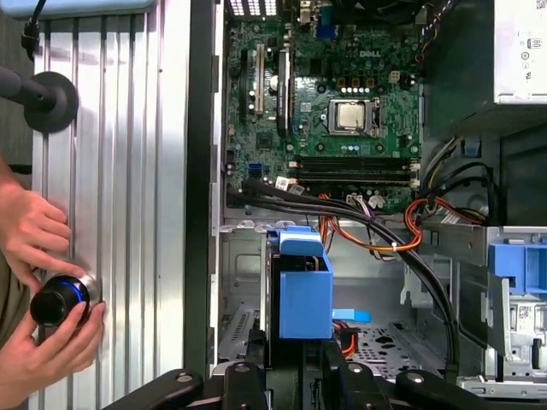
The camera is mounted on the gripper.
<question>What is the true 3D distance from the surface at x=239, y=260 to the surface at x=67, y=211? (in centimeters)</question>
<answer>approx 24.7 cm</answer>
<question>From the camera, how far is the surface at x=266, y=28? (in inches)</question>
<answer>The camera is 17.0 in from the surface at x=266, y=28.</answer>
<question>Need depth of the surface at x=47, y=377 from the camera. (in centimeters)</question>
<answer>Estimated at 40.3 cm.</answer>
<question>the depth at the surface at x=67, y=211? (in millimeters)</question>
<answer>457 mm from the camera.</answer>
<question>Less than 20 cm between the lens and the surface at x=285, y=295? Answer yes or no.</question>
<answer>yes</answer>
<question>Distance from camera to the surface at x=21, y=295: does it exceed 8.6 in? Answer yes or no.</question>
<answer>yes</answer>
